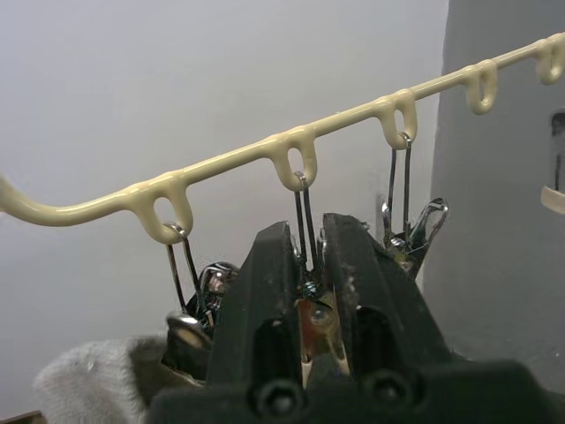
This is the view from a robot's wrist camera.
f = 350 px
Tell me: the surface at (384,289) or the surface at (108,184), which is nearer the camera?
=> surface at (384,289)
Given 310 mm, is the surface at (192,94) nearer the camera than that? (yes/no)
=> No
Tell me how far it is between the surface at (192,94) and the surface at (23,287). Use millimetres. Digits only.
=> 537
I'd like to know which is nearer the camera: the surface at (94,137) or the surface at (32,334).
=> surface at (94,137)
